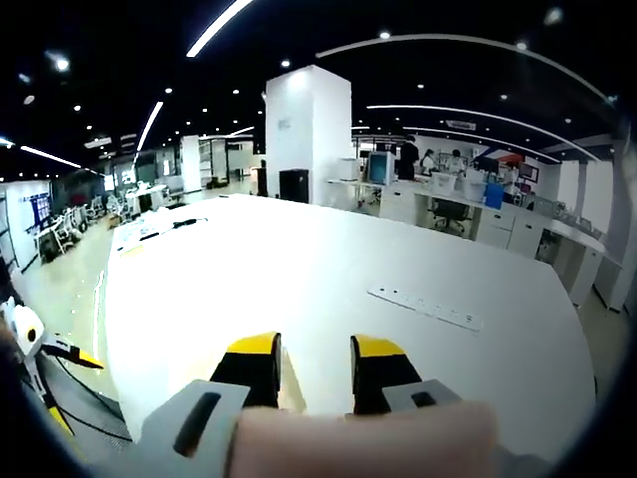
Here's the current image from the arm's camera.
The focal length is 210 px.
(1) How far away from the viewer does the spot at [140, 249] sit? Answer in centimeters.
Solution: About 70.1 cm
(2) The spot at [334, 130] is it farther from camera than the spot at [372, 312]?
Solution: Yes
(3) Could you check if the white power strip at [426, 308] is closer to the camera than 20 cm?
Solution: No
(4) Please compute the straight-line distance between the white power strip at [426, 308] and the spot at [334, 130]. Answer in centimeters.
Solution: About 319.0 cm
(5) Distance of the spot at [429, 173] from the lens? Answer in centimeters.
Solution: About 480.0 cm
